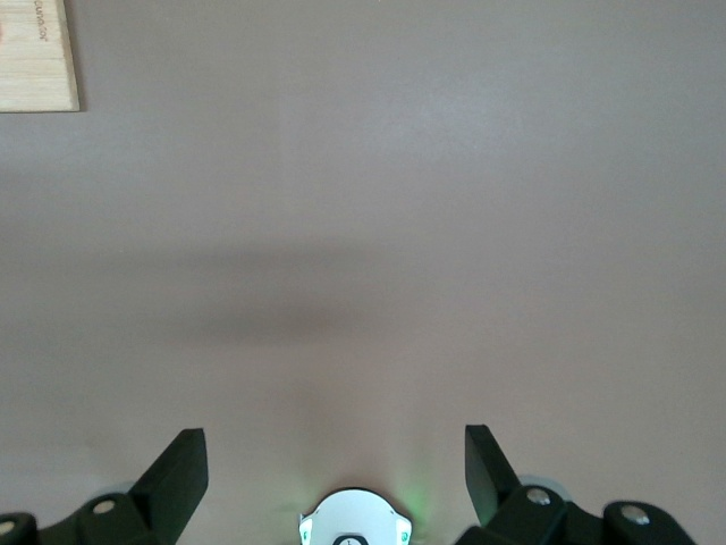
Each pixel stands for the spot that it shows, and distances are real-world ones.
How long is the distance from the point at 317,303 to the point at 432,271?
0.18 m

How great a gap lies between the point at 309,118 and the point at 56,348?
0.54 meters

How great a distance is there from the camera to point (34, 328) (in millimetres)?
685

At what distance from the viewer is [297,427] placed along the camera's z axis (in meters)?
0.71

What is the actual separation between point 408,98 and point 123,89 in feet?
1.29

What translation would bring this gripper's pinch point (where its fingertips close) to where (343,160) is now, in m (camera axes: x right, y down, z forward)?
(-0.020, -0.217, 0.446)

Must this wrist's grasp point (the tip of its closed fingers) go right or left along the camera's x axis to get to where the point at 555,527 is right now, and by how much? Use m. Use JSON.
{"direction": "right", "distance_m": 0.052}

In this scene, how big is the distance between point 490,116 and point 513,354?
0.35 meters

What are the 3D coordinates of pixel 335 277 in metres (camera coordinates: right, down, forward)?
(-0.045, 0.005, 0.649)

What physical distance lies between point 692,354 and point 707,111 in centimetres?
34.8

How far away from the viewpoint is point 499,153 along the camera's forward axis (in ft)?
1.97

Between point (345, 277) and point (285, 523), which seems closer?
point (345, 277)

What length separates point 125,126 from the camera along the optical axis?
0.61 meters

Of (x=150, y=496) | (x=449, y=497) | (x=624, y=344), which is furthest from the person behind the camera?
(x=449, y=497)

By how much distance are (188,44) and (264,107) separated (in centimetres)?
12.8

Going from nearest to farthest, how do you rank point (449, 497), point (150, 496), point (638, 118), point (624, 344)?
point (150, 496) < point (638, 118) < point (624, 344) < point (449, 497)

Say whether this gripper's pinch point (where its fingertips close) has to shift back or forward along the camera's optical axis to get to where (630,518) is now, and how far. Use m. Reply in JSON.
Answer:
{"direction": "back", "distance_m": 0.070}

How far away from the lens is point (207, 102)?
599 mm

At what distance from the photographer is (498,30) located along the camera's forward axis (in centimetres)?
56.5

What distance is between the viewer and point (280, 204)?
2.058 ft

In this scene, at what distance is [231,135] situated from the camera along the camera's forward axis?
0.61 meters

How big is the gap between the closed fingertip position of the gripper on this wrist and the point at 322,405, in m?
0.56

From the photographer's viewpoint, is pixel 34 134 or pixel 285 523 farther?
pixel 285 523

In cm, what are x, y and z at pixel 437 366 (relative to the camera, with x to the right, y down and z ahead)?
(11.0, 14.1, 67.5)

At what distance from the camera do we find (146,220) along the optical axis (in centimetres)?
64.0

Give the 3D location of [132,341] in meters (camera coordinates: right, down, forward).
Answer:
(-0.366, 0.105, 0.684)
